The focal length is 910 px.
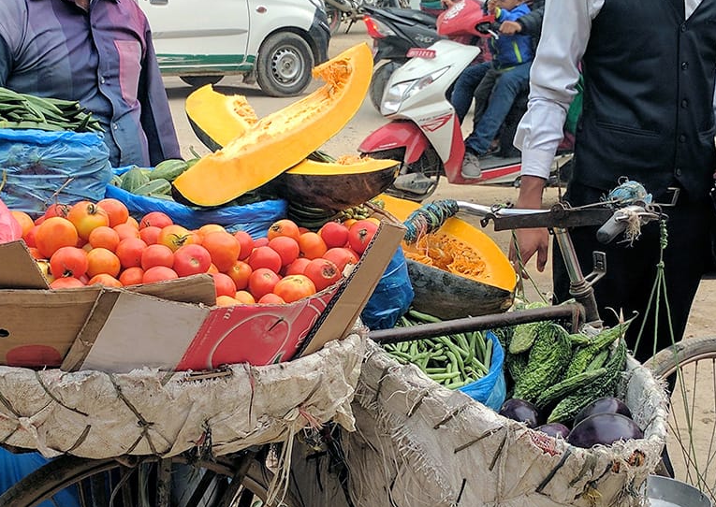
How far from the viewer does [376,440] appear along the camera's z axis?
2090 millimetres

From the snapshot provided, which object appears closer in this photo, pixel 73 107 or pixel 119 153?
pixel 73 107

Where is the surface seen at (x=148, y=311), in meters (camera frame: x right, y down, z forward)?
(-0.34, 0.09, 1.47)

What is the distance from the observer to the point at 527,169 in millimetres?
3130

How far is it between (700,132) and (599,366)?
1.12 meters

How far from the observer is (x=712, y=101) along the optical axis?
313 cm

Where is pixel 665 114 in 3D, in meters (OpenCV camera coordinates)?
(1.01, -0.46, 3.01)

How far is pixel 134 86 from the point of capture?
117 inches

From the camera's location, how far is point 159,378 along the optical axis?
5.08ft

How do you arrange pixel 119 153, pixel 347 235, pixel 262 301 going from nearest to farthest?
pixel 262 301 < pixel 347 235 < pixel 119 153

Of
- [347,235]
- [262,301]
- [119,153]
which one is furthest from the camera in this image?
[119,153]

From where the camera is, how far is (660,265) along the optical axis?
8.21ft

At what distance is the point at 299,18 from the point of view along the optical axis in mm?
11303

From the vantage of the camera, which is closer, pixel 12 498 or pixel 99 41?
pixel 12 498

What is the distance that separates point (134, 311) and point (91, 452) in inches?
11.8

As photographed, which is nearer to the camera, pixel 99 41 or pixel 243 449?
pixel 243 449

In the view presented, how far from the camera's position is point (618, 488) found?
188 centimetres

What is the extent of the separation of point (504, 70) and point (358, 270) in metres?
5.81

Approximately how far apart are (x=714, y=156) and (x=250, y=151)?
1757 mm

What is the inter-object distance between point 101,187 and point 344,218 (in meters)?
0.61

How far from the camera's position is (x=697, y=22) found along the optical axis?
2.98 m

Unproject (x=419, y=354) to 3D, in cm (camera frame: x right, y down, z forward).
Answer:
(16, 27, 237)

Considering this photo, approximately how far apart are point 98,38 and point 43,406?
1.65 m
